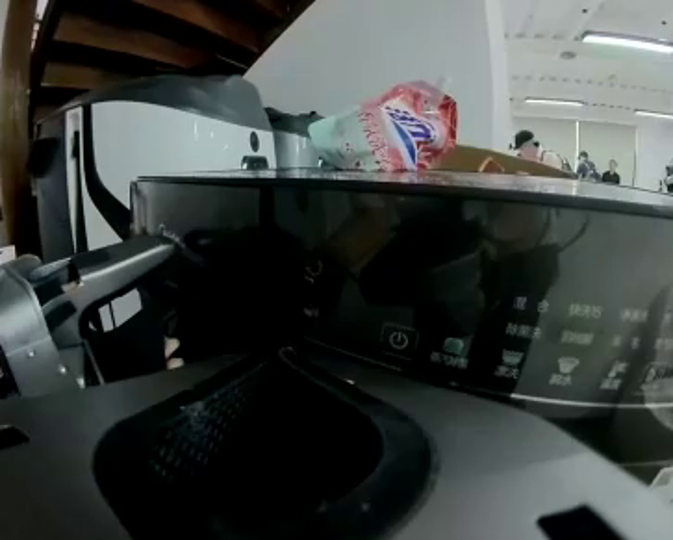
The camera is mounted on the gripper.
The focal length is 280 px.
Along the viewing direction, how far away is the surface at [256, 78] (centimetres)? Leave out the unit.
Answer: 158.4
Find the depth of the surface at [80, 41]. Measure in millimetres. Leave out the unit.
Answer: 652
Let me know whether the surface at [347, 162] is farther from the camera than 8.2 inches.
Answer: yes
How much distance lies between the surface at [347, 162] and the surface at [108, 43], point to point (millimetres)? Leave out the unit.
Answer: 1434
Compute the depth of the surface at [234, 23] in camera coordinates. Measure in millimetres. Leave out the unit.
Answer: 1179
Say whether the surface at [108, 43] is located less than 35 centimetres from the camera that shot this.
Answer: no
